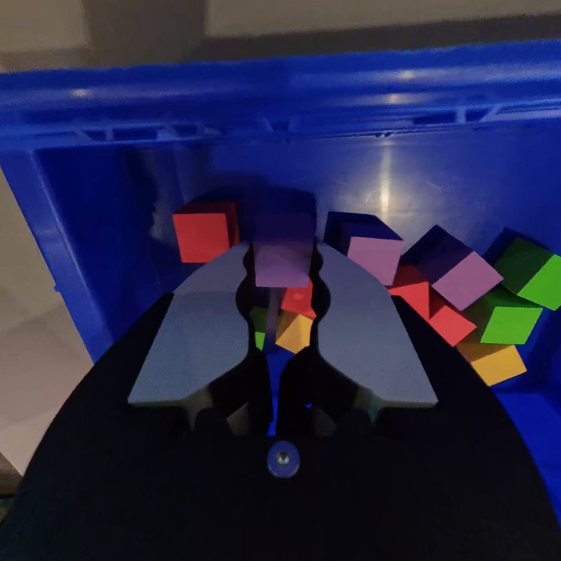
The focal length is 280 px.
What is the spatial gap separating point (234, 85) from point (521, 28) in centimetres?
15.0

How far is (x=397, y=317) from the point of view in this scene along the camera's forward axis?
86 millimetres

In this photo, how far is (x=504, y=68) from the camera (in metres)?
0.040

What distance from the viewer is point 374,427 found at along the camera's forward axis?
6.7 cm

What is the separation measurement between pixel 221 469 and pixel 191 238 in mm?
105

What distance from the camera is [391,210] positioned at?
0.151 m

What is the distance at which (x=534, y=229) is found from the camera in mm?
153

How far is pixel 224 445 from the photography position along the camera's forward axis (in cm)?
5.4

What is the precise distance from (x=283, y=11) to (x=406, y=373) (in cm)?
14.6

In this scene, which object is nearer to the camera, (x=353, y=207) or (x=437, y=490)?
(x=437, y=490)

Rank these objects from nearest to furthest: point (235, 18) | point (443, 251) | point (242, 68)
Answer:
1. point (242, 68)
2. point (235, 18)
3. point (443, 251)

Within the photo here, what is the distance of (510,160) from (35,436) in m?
0.406

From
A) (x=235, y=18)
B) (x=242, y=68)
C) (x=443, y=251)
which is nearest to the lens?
(x=242, y=68)

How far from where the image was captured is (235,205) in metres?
0.148

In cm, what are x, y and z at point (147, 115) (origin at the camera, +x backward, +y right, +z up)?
(-5.6, -2.7, 3.4)

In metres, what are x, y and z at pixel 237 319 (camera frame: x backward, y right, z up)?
(-0.085, -0.013, -0.011)

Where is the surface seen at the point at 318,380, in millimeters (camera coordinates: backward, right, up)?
(-74, 10, -25)

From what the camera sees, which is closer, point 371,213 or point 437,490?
point 437,490

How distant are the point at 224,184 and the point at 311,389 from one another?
0.112 metres

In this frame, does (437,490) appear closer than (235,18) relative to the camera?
Yes

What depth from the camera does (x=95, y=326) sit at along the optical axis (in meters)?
0.135

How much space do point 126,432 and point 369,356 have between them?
5.7 cm

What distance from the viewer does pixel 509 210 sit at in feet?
0.487
